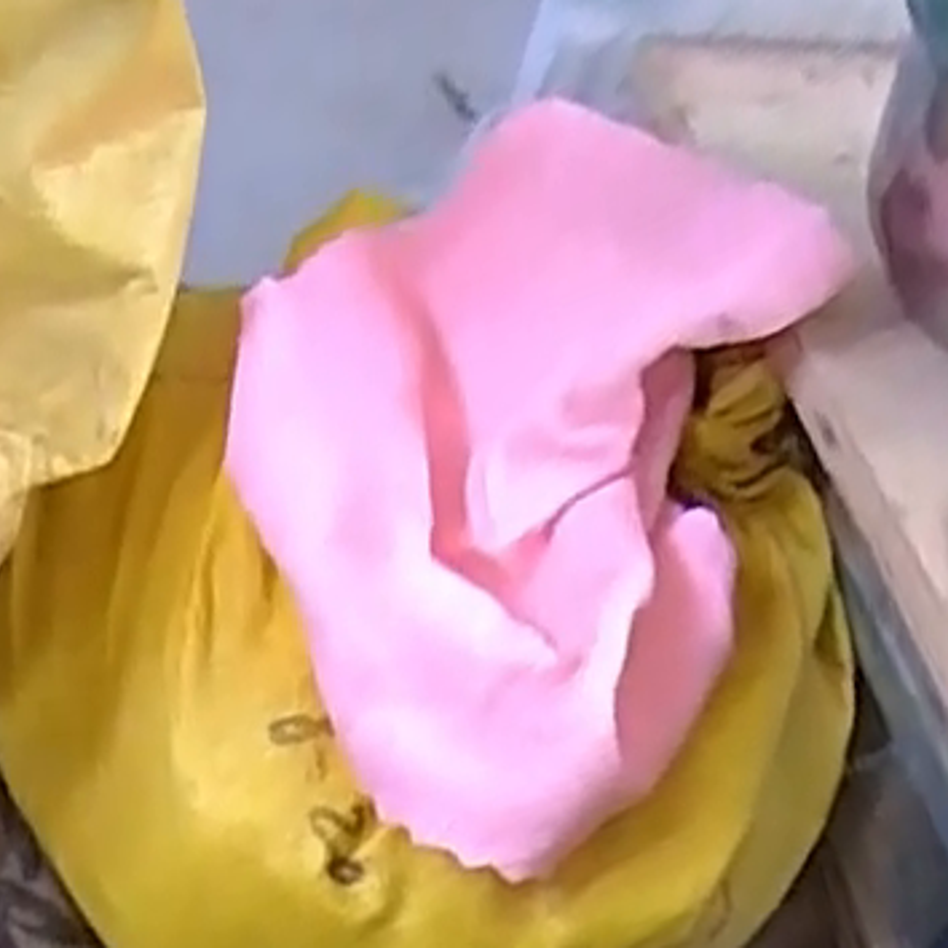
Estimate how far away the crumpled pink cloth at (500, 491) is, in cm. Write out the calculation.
Endpoints: (603, 114), (378, 813)
True span ≈ 22.8 cm
Span in the image = sqrt((603 - 378)^2 + (813 - 114)^2) = 734 px
Focal length ≈ 1730 px
Depth = focal length * true span / span in the image = 1730 * 22.8 / 734 = 53.7 cm
